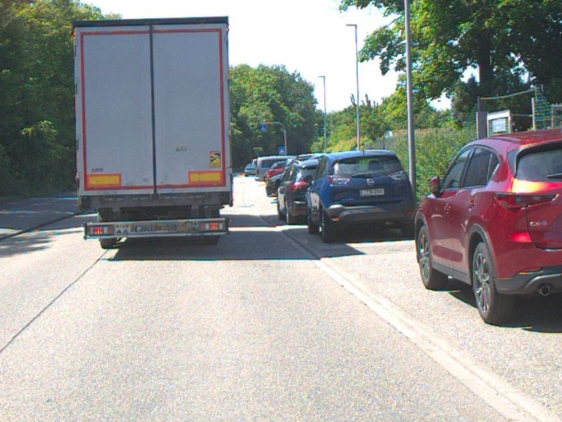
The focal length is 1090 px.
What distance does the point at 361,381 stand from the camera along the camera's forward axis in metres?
7.74

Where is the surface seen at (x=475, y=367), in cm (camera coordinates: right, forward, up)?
(145, 837, -112)

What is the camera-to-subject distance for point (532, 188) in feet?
31.2

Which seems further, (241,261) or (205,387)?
(241,261)

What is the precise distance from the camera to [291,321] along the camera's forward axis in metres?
10.5

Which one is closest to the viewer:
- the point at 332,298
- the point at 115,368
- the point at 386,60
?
the point at 115,368

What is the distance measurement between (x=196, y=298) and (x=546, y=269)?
4.30 metres

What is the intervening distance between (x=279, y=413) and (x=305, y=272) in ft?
27.3

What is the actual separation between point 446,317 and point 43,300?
469 centimetres

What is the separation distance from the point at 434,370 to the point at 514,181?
2312mm

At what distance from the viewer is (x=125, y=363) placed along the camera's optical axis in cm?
829

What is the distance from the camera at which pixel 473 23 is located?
31.8m

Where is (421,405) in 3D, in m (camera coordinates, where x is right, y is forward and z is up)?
(0.87, 6.98, -1.16)

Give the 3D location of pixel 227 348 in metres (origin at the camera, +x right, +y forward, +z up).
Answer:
(-0.45, 9.02, -1.07)

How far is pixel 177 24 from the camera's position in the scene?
17345 millimetres

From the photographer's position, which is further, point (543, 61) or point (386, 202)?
point (543, 61)

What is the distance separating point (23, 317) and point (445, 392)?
5.31 m

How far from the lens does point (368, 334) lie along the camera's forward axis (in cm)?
966

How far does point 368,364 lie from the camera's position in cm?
834

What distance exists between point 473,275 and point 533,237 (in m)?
1.35

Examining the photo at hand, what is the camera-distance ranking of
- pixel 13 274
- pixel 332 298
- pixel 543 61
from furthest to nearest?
pixel 543 61 > pixel 13 274 > pixel 332 298

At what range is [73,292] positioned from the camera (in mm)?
13200
